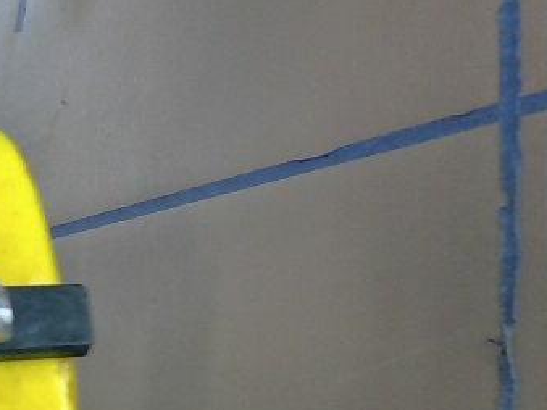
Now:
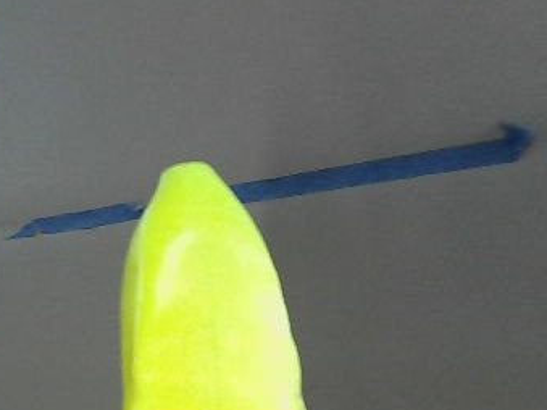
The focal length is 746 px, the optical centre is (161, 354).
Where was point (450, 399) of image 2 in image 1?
out of view
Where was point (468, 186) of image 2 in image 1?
out of view
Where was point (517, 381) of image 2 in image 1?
out of view
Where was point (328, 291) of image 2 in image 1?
out of view
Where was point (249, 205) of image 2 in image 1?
out of view
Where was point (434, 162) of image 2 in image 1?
out of view
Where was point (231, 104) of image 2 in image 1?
out of view
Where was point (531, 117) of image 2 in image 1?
out of view
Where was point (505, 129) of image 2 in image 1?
out of view
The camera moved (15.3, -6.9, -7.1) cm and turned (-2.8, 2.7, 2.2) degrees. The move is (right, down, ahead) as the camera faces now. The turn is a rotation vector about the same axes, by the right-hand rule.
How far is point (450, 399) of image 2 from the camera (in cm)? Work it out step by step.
Match in image 1: out of view, so can't triangulate
Estimated depth ≈ 29.1 cm
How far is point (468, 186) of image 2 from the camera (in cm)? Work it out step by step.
Match in image 1: out of view, so can't triangulate
Estimated depth ≈ 30.1 cm
